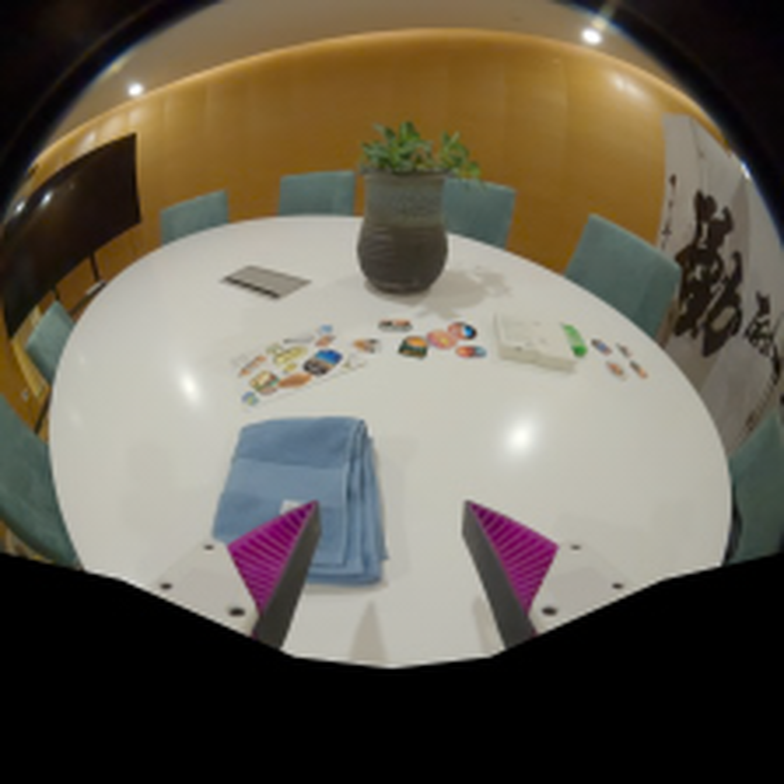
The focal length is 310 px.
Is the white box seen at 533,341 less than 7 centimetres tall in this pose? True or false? True.
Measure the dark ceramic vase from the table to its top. I'd say 26.5 centimetres.
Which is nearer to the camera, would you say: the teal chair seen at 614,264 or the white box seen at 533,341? The white box, by the look of it.
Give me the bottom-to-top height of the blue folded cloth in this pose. It's 6.4 centimetres tall.
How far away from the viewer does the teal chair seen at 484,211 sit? 124.2 centimetres.
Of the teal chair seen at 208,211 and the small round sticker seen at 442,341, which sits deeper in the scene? The teal chair lies farther out.
